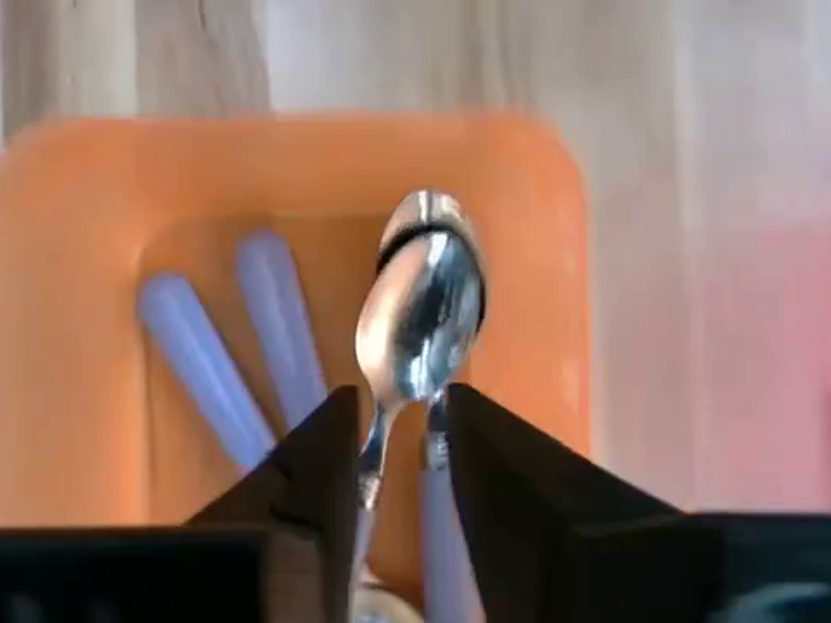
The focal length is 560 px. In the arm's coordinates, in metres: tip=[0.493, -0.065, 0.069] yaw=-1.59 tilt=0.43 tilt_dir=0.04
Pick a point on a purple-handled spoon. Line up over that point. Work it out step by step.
Purple-handled spoon: at (414, 329)
Going straight down, the gripper lands at: (399, 398)
Gap right in the picture ≈ 0.004 m
Gap up in the picture ≈ 0.017 m
Picture right, in the arm's axes = (cos(yaw), sin(yaw)) = (cos(-1.59), sin(-1.59)) = (-0.019, -1.000)
Picture up, in the arm's axes = (-sin(yaw), cos(yaw)) = (1.000, -0.019)
Move = gap right × picture right + gap up × picture up = 0.004 × (-0.019, -1.000) + 0.017 × (1.000, -0.019) = (0.017, -0.004) m
New position = tip + move = (0.493, -0.065) + (0.017, -0.004) = (0.510, -0.069) m
Distance to move = √(0.017² + (-0.004)²) = 0.017 m
Lined up before the move (within 0.02 m)? 0.017 < 0.02, so yes
